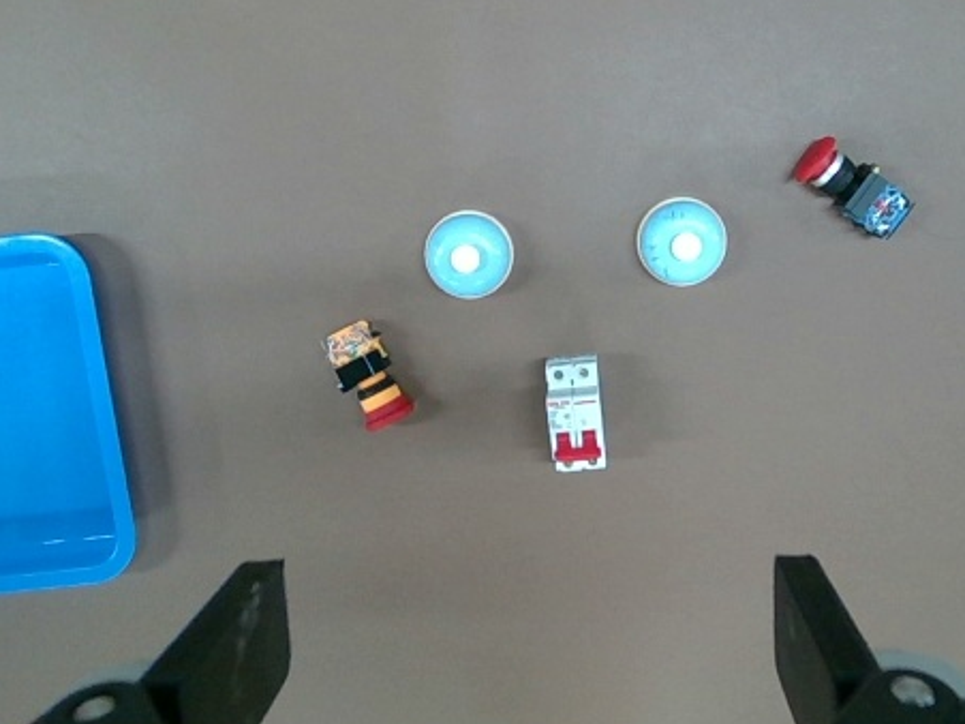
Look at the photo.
How far forward of the tool tip is the white circuit breaker, along the tool axis?
39.3 cm

Where is the white circuit breaker left-right relative to the gripper fingers, and how far?
right by 0.9 cm

